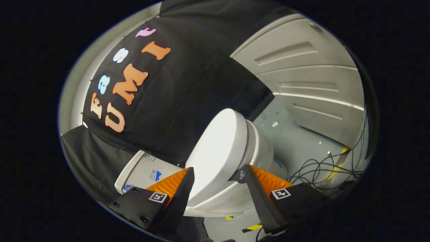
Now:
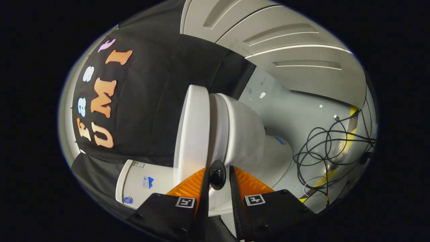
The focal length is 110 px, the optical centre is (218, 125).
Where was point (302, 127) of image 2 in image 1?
[300, 157]
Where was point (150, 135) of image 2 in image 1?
[162, 133]
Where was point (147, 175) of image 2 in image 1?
[156, 169]
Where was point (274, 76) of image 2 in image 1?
[289, 111]
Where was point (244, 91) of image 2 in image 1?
[259, 116]
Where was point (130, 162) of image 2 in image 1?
[142, 153]
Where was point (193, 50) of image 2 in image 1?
[227, 68]
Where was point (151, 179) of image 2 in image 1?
[159, 173]
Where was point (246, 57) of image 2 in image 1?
[273, 92]
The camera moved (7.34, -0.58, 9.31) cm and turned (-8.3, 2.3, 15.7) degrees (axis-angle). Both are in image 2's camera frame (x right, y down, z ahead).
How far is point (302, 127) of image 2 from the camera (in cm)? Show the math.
Match in image 1: (300, 157)
Lens distortion: too large to triangulate
Depth by eye ≈ 38.3 cm
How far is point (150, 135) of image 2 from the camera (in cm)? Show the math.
Match in image 1: (162, 133)
Lens distortion: too large to triangulate
Depth by eye ≈ 94.2 cm
